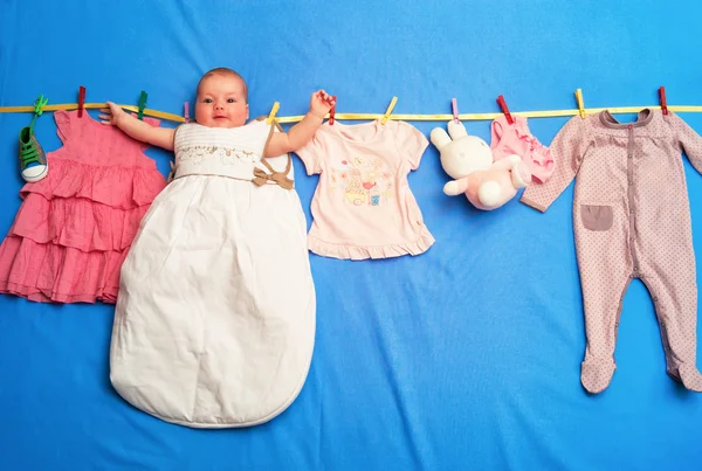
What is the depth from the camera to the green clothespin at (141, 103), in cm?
133.4
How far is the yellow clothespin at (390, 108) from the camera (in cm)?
136.3
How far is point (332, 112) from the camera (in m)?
1.354
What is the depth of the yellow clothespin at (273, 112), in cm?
134.4
